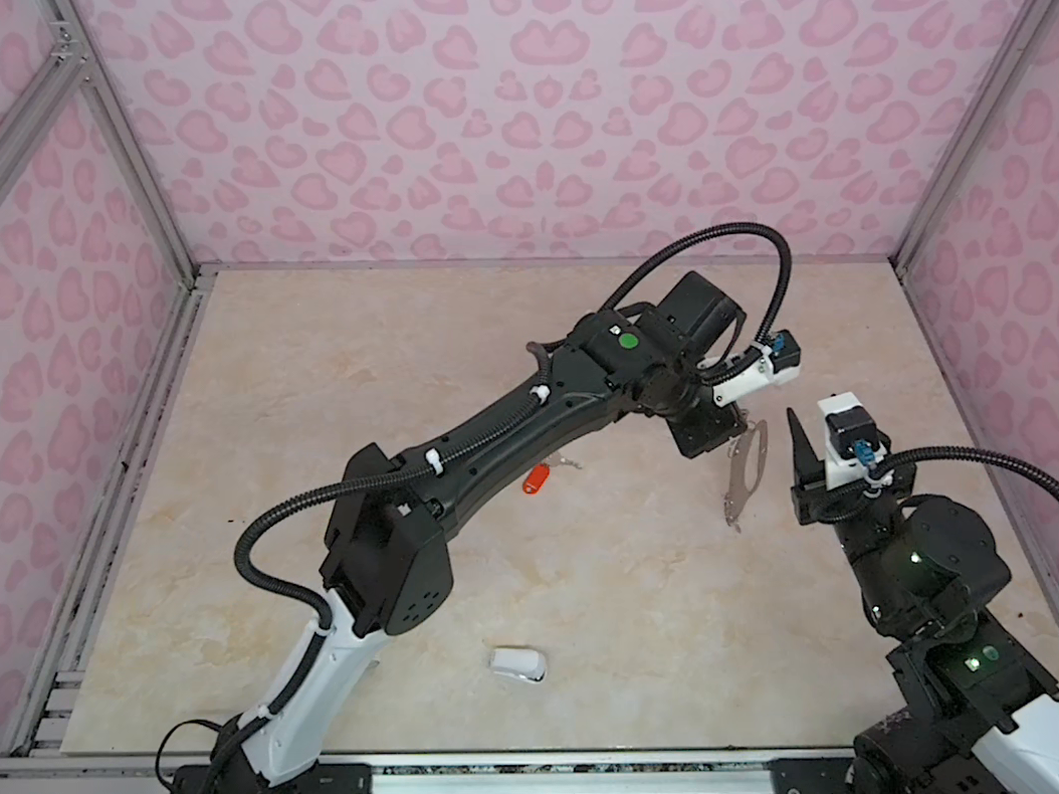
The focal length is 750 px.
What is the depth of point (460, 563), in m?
0.915
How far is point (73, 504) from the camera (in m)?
0.979
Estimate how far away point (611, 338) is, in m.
0.618
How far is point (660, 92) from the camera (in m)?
1.032
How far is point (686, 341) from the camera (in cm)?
64.8
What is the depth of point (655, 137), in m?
1.084
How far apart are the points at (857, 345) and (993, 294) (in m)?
0.189
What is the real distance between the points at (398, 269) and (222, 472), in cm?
42.9
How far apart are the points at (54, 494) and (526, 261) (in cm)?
73.8
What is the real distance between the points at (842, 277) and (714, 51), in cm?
45.3
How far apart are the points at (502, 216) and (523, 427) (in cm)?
67.5
